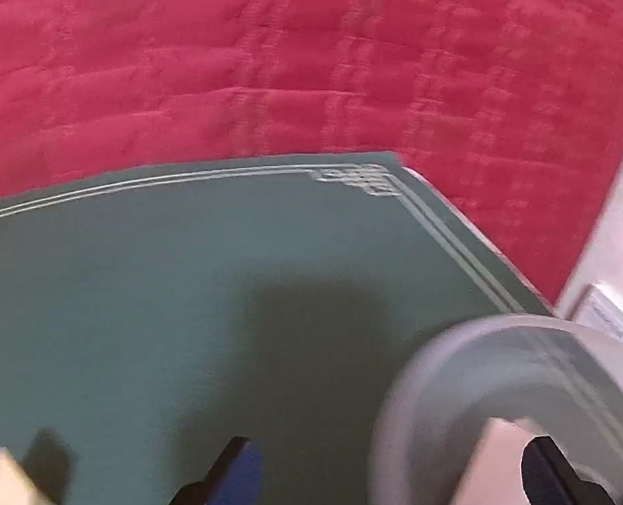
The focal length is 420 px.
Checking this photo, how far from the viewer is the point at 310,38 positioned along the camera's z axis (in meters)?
0.385

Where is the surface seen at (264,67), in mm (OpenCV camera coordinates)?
(-54, -187, 390)

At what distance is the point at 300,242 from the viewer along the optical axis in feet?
1.039

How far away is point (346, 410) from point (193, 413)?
7.7 cm

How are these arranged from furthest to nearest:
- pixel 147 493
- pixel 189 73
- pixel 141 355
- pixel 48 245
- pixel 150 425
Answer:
pixel 189 73 → pixel 48 245 → pixel 141 355 → pixel 150 425 → pixel 147 493

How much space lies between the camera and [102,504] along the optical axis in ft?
0.468

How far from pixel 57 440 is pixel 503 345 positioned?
0.804 feet

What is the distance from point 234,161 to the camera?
424 millimetres

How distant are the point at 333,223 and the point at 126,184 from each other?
8.02 inches

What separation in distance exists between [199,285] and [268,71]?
24.2 cm

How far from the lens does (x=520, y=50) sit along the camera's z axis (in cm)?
44.3

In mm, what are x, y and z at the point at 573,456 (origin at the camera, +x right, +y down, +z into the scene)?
(142, 109, 174)

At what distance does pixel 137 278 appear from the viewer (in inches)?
10.48

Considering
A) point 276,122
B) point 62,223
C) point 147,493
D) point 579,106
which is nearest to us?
point 147,493

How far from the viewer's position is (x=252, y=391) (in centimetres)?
20.3

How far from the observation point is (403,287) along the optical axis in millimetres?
286

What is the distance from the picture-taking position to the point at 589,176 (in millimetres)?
612

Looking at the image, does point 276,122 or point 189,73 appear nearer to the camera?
point 189,73

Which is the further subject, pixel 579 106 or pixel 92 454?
pixel 579 106

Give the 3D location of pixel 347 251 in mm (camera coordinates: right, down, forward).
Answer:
(27, -1, 314)

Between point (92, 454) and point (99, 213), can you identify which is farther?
point (99, 213)

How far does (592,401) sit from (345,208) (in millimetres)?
254

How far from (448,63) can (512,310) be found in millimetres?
313
